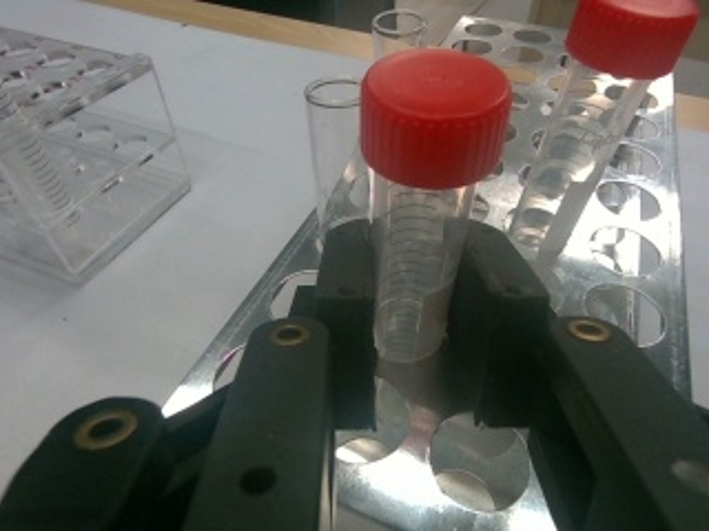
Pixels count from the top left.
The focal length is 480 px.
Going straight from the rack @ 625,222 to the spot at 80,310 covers 0.21 m.
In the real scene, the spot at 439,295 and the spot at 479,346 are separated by 0.01 m, point to point.
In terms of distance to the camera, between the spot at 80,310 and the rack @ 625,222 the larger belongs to the spot at 80,310.
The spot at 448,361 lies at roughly 0.09 m from the camera.
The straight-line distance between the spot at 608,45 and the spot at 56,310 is 0.22 m.
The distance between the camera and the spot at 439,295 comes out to 0.08 m.
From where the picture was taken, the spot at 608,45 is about 0.09 m away.
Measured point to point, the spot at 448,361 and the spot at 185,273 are 0.16 m apart.
